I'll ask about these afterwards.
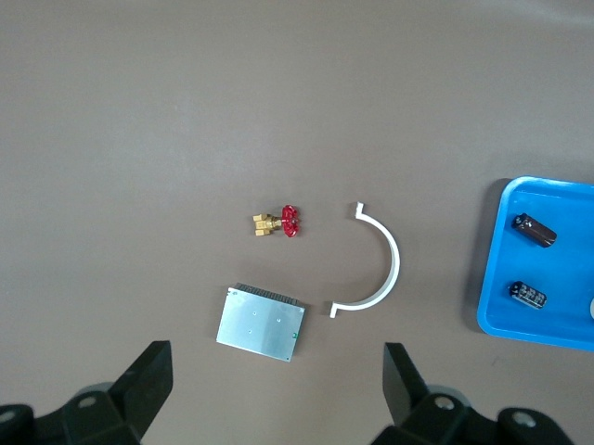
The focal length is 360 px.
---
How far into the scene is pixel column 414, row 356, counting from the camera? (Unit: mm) 628
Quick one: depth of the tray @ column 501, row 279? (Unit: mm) 603
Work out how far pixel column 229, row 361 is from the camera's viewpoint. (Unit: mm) 647
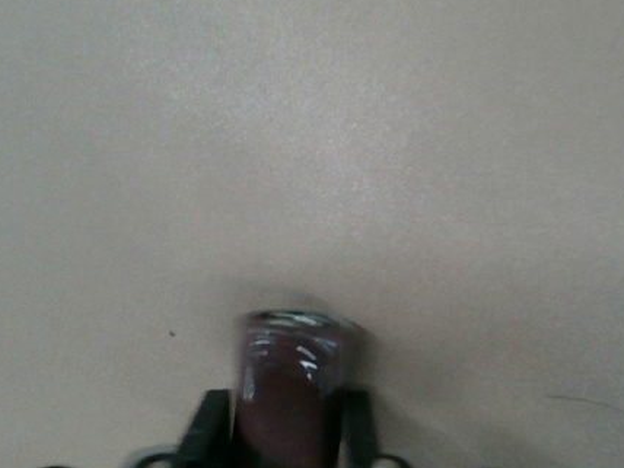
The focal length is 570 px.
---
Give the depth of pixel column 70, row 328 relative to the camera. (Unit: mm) 183
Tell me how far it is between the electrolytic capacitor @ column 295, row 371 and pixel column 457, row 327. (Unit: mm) 50
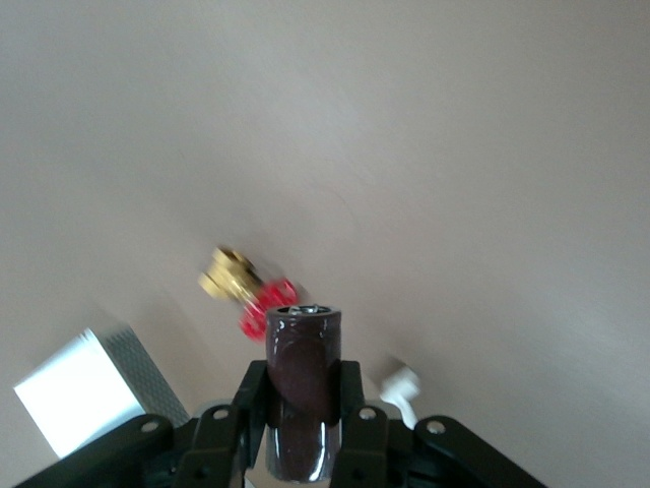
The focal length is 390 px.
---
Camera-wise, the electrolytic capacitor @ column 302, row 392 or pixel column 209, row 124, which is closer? electrolytic capacitor @ column 302, row 392
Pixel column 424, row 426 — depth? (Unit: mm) 110
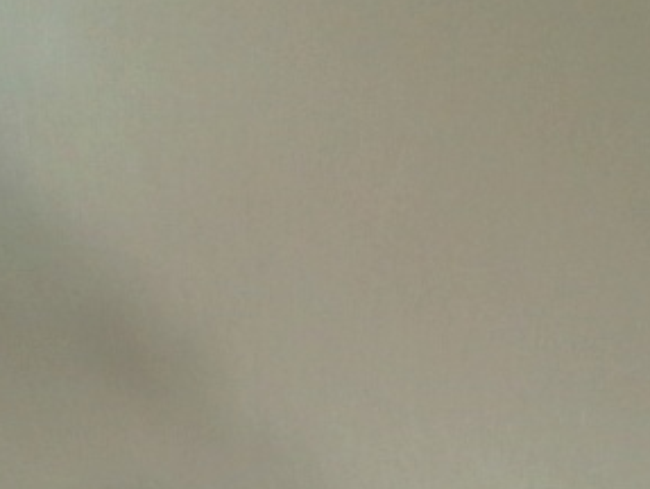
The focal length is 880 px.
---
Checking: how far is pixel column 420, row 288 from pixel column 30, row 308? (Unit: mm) 133
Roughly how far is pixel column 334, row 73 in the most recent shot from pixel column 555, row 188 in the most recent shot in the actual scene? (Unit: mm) 88
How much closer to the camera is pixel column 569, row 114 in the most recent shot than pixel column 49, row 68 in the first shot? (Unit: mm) 282
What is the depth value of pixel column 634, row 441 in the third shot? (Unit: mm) 283
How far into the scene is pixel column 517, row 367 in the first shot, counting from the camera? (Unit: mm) 620
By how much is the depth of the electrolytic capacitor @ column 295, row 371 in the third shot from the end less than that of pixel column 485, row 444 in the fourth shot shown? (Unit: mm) 165
